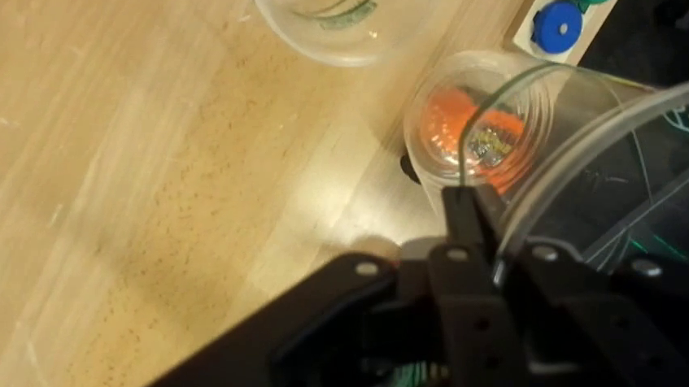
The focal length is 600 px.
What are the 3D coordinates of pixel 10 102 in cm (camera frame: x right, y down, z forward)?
(-18.7, -5.1, 34.9)

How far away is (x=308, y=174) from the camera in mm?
422

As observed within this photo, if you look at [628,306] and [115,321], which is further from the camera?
[115,321]

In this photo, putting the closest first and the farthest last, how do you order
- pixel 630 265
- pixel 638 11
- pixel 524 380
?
pixel 524 380 < pixel 630 265 < pixel 638 11

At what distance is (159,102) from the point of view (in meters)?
0.37

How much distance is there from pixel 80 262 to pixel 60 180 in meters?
0.06

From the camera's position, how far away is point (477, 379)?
8.1 cm

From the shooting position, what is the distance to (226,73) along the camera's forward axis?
0.38m

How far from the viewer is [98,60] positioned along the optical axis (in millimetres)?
355

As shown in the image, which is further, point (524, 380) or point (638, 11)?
point (638, 11)

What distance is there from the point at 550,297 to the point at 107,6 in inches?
12.53

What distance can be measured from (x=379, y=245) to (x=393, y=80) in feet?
0.42

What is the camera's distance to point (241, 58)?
0.38 metres

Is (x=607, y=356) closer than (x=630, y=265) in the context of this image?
Yes

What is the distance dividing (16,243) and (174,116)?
0.12 m

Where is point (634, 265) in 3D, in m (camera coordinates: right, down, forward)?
(0.059, 0.015, 0.118)

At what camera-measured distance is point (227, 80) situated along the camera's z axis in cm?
38.1

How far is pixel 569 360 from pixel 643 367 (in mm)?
16

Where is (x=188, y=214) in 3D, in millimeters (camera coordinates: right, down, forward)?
(-103, 14, 404)

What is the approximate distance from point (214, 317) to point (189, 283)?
0.04m

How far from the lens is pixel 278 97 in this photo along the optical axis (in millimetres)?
396

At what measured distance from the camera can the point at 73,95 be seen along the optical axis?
35.7 cm

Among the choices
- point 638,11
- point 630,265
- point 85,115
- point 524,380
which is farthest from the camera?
point 638,11
